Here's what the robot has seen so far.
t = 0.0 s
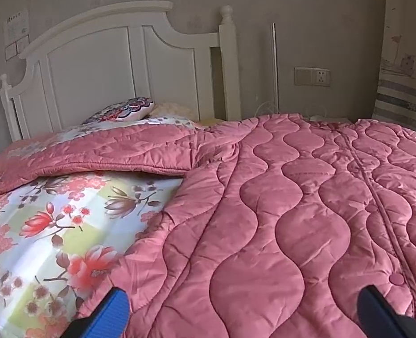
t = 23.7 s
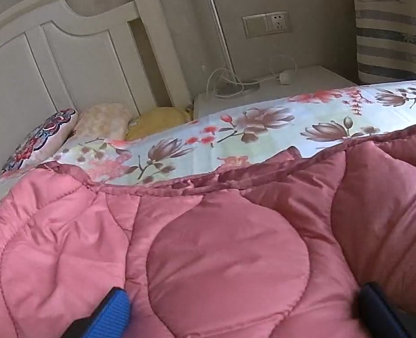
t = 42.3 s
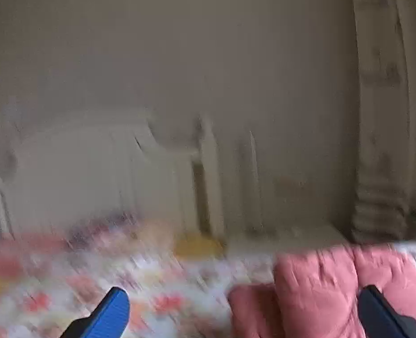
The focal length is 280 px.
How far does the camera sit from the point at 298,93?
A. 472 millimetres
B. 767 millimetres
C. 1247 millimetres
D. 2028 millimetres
C
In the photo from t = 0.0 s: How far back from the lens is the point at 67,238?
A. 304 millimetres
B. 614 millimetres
A
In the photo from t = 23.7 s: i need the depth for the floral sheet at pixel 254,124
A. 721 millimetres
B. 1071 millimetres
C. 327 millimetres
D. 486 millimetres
C
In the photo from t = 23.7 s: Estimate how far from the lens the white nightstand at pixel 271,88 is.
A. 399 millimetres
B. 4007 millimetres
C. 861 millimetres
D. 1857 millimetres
C
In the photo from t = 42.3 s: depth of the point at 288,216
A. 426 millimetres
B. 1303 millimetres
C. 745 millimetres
B
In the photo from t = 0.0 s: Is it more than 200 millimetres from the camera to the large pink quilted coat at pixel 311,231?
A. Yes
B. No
A
